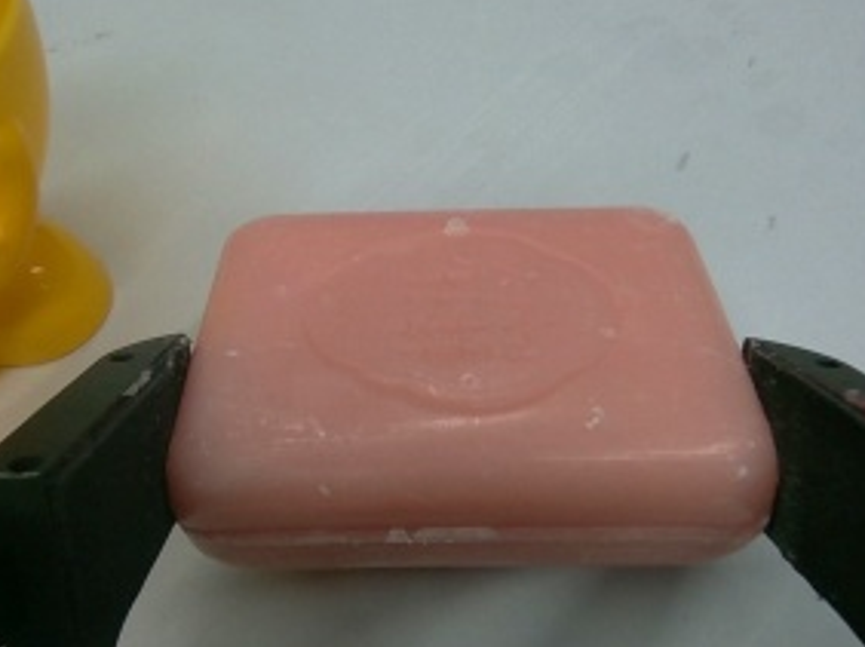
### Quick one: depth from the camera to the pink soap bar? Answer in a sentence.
Looking through the camera, the pink soap bar is about 0.079 m away.

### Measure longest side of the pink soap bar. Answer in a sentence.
Judging from the image, the pink soap bar is about 0.069 m long.

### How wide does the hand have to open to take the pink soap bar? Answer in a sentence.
To grasp the pink soap bar, the gripper must open about 0.048 m.

